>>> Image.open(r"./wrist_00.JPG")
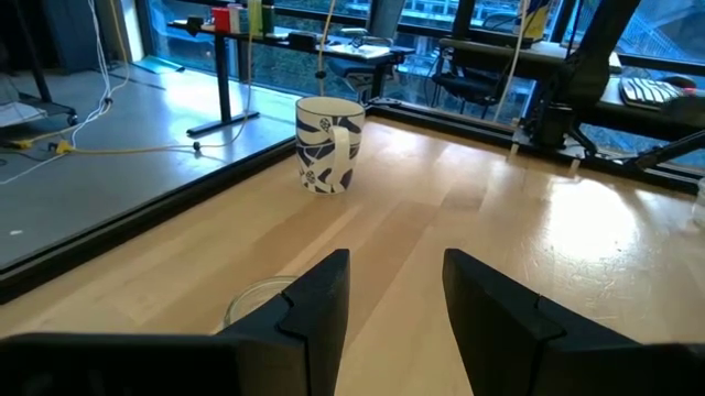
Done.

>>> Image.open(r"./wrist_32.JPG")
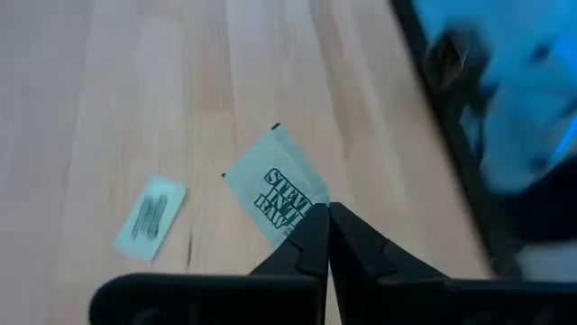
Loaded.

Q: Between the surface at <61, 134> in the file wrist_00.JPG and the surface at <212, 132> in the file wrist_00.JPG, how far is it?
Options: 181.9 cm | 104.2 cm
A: 104.2 cm
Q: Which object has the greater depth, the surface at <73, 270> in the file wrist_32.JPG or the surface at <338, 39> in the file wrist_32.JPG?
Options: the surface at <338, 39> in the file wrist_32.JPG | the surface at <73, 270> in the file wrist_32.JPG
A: the surface at <338, 39> in the file wrist_32.JPG
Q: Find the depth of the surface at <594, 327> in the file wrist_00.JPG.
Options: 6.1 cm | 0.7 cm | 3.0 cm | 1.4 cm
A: 6.1 cm
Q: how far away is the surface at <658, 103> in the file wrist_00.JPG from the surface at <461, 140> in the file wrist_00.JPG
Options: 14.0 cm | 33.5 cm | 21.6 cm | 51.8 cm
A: 51.8 cm
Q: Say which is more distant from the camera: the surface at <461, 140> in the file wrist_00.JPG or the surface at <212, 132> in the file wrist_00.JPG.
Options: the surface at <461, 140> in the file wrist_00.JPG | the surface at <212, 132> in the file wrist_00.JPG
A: the surface at <212, 132> in the file wrist_00.JPG
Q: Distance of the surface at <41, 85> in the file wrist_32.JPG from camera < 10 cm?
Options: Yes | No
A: No
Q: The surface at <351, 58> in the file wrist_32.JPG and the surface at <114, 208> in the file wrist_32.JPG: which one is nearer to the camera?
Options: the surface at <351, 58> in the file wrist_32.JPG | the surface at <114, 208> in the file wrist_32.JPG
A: the surface at <114, 208> in the file wrist_32.JPG
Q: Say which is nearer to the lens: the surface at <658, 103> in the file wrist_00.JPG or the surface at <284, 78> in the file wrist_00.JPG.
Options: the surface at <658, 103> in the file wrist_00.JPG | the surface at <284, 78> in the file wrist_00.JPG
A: the surface at <658, 103> in the file wrist_00.JPG
